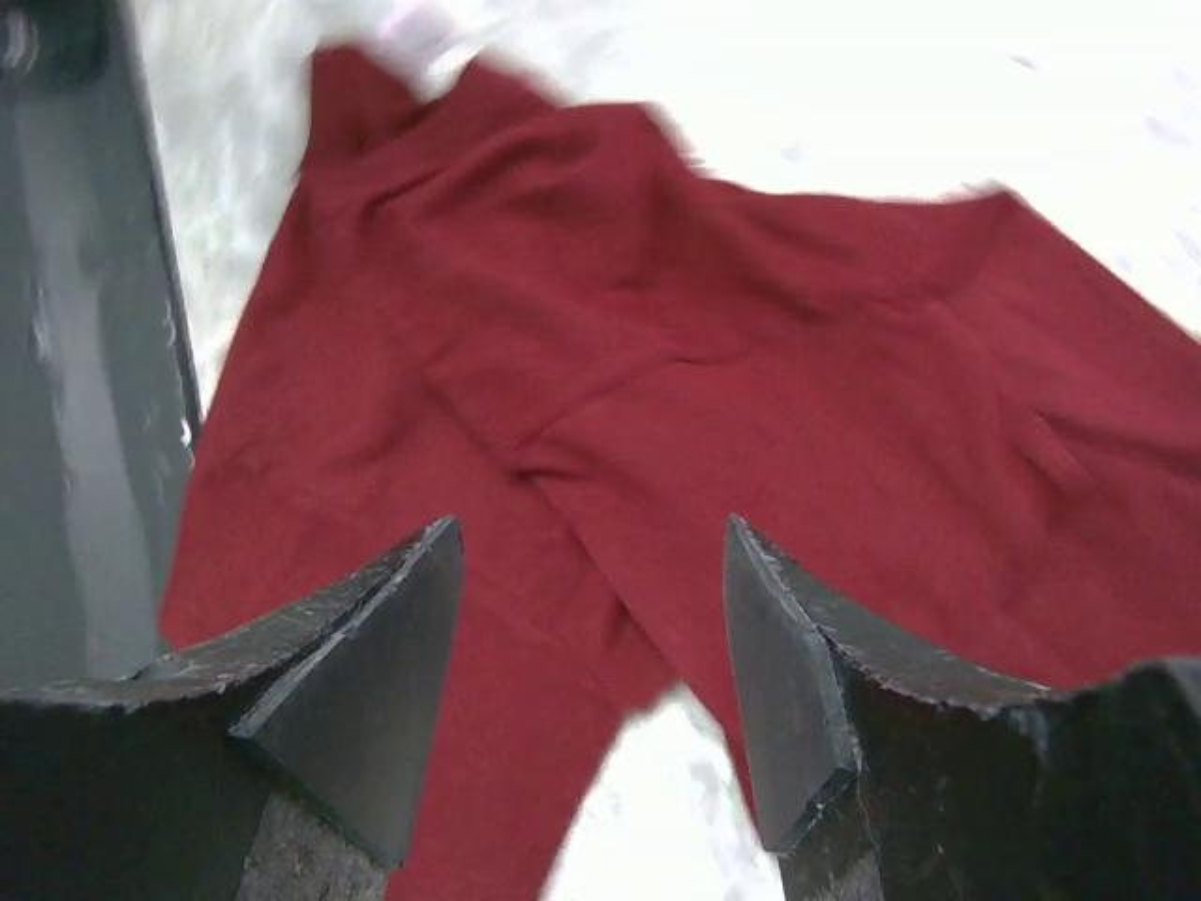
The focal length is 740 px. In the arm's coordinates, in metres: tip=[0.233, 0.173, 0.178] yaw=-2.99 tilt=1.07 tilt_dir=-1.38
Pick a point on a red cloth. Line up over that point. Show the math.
Red cloth: at (518, 327)
Going straight down, the gripper lands at: (640, 566)
Error right in the picture ≈ -0.047 m
Error up in the picture ≈ 0.094 m
Picture right, in the arm's axes = (cos(yaw), sin(yaw)) = (cos(-2.99), sin(-2.99)) = (-0.989, -0.151)
Picture up, in the arm's axes = (-sin(yaw), cos(yaw)) = (0.151, -0.989)
Move = error right · picture right + error up · picture up = -0.047 · (-0.989, -0.151) + 0.094 · (0.151, -0.989) = (0.061, -0.086) m
Target = tip + move = (0.233, 0.173) + (0.061, -0.086) = (0.294, 0.087) m
Length of the move = √(0.061² + (-0.086)²) = 0.105 m
Lined up before the move (within 0.02 m)? 0.105 ≥ 0.02, so no
